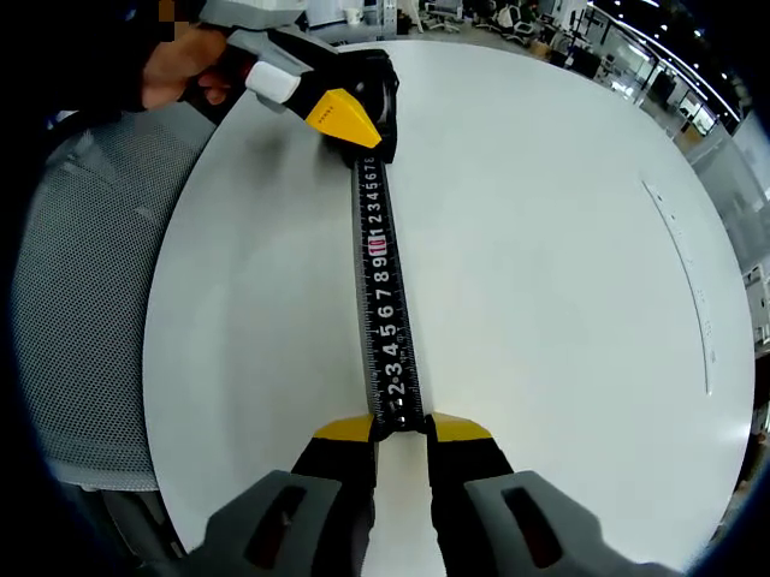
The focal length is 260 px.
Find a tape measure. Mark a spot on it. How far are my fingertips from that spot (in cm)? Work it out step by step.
Where the fingertips would meet: pixel (401, 412), depth ≈ 12.5 cm
Tape measure: pixel (383, 315), depth ≈ 12.6 cm
Forward = object depth − fingertip depth = 12.6 − 12.5 = 0.1 cm
Right of the fingertips ≈ -1.0 cm
Down from the fingertips ≈ -5.2 cm
Straight-line distance = √(forward² + right² + down²) = √(0.1² + (-1.0)² + (-5.2)²) = 5.3 cm
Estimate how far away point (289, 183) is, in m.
0.182
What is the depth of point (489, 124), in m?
0.209
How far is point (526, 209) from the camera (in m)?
0.171
